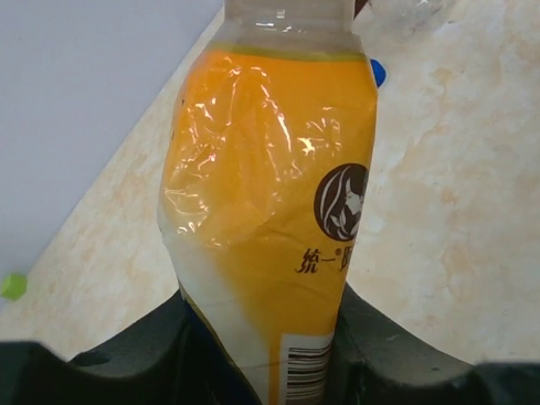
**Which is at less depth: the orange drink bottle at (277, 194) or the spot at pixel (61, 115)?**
the orange drink bottle at (277, 194)

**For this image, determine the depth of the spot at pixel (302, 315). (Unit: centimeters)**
~8.5 cm

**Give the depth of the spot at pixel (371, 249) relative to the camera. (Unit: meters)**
~0.346 m

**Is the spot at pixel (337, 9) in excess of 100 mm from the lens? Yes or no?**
no

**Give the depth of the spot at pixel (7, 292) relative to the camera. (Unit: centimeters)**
~66.1 cm

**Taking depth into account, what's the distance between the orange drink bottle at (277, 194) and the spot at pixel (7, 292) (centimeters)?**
~70.3 cm

